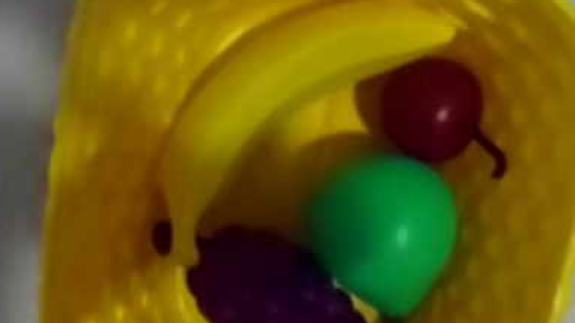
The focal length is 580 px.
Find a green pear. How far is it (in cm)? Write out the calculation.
Position in the image: (382, 229)
Endpoints: (321, 184), (445, 266)
Size in pixels = √((445 − 321)² + (266 − 184)²) = 149 px
Real size ≈ 6.6 cm
Distance = focal length × real size / size in pixels = 580 × 6.6 / 149 = 25.7 cm
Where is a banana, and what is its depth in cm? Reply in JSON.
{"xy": [264, 87], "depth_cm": 23.9}
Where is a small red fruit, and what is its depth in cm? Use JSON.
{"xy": [429, 106], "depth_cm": 24.6}
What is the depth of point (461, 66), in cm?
24.8
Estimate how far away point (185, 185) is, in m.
0.243
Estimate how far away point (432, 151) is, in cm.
25.4
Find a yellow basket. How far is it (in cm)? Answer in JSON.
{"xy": [99, 155], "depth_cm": 19.3}
